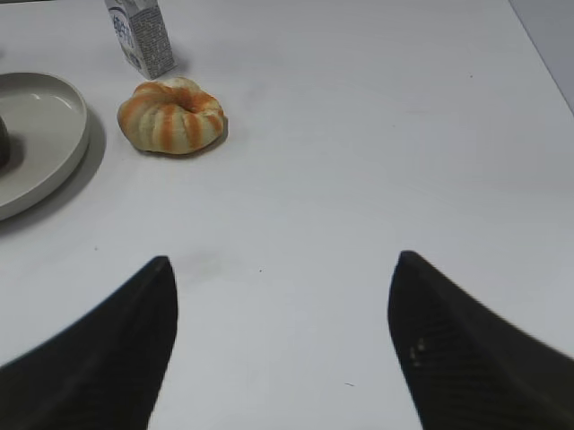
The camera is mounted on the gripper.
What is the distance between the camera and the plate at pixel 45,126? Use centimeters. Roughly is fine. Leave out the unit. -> 48
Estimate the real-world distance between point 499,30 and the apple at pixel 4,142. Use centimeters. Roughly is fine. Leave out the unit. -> 56
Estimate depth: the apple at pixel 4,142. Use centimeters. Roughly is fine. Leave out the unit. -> 44
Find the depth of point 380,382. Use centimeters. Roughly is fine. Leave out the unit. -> 31
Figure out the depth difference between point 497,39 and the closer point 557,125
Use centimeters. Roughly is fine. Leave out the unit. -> 9
